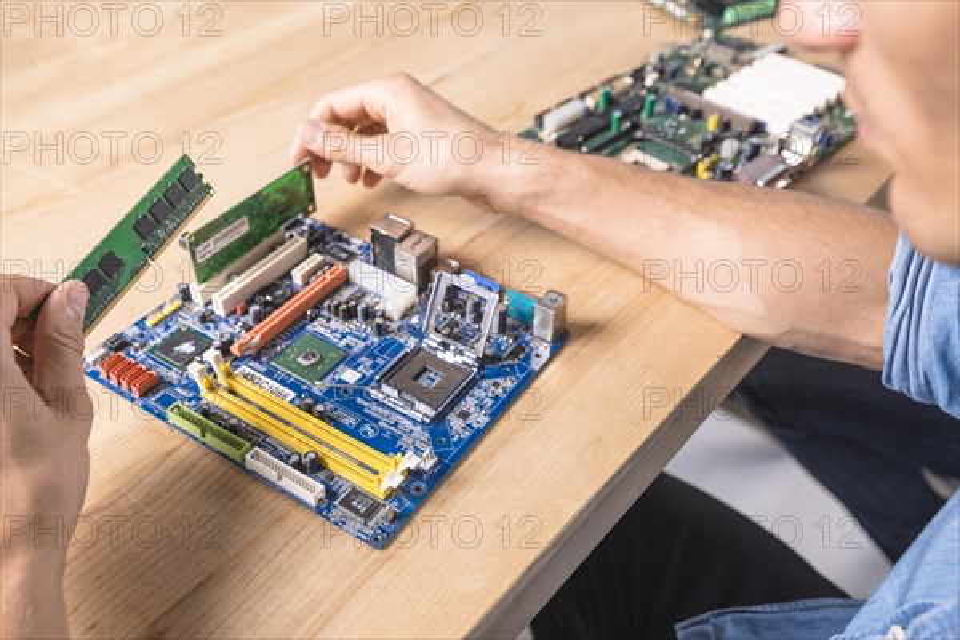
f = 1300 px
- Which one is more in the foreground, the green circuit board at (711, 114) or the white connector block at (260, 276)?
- The white connector block
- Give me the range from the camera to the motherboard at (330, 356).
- 730 mm
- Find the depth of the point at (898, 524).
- 995 mm
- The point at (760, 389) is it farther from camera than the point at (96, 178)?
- Yes
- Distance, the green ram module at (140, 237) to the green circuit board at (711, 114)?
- 414 mm
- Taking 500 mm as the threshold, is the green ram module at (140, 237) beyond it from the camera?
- Yes
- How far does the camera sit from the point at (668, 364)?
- 752 mm
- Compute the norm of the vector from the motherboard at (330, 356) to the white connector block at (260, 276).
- 71 mm
